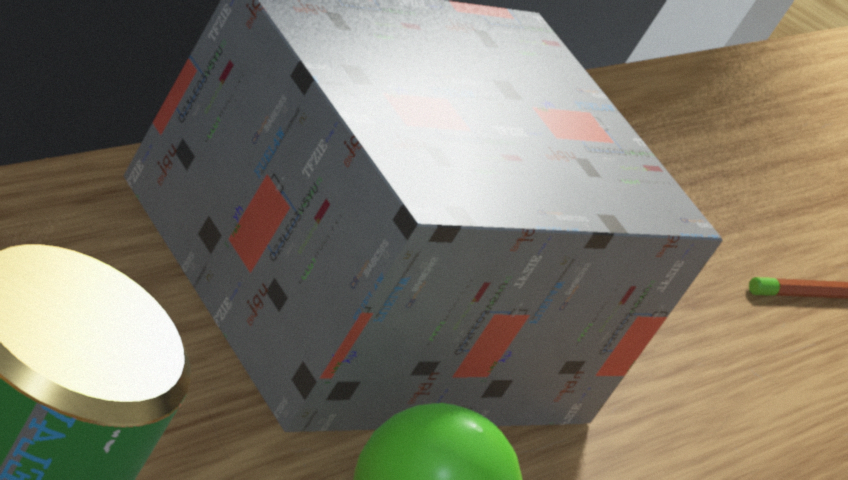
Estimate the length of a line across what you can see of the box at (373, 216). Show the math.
Actual size ~ 20.6 cm
Edges: (149, 216), (703, 216)
Size in pixels = 703 - 149 = 554 px
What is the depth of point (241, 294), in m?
0.88
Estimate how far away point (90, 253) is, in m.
0.89
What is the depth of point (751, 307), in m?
1.11
